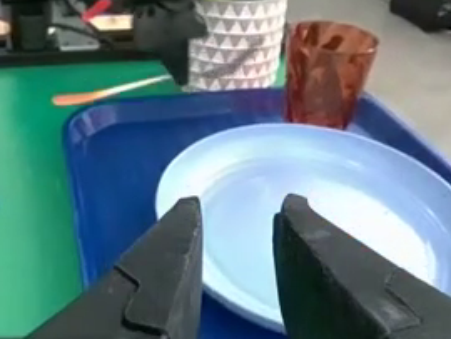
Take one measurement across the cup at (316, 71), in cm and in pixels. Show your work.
Actual size ≈ 7.4 cm
Endpoints: (288, 67), (365, 80)
Size in pixels = √((365 - 288)² + (80 - 67)²) = 78 px
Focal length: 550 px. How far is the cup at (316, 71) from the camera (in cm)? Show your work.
Depth = focal length · actual size / size in pixels = 550 · 7.4 / 78 = 52.2 cm
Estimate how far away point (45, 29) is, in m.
0.69
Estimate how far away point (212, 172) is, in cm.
47.2
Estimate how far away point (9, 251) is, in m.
0.41
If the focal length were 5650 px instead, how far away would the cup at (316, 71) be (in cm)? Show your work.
Depth = focal length · actual size / size in pixels = 5650 · 7.4 / 78 = 536.0 cm
